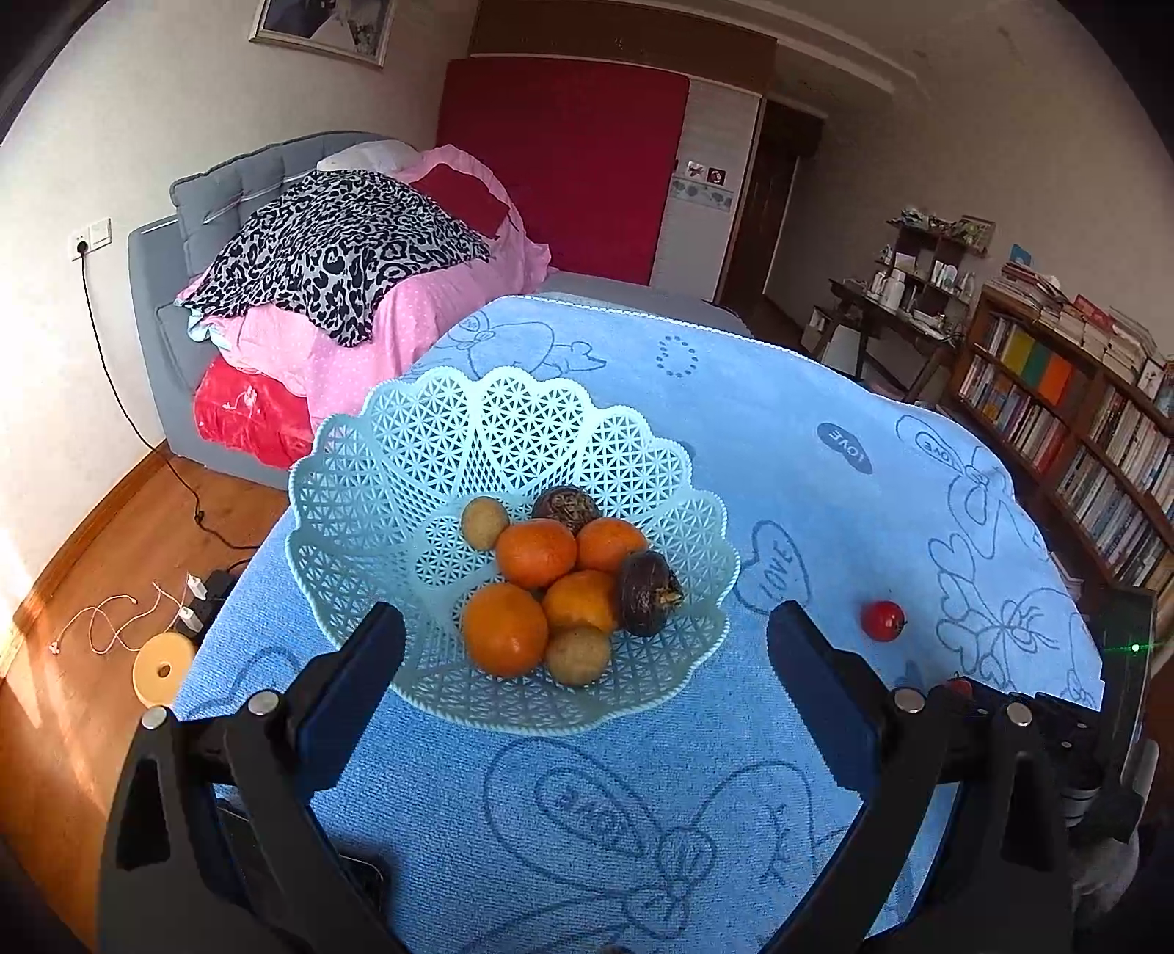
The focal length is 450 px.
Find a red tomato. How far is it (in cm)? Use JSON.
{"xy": [882, 617], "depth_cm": 23.1}
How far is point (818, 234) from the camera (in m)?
3.611
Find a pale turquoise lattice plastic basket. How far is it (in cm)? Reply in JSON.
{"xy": [389, 478], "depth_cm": 23.8}
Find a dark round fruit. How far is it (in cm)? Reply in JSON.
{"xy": [650, 591], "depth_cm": 18.8}
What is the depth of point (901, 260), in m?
2.140
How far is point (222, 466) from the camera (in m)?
1.183
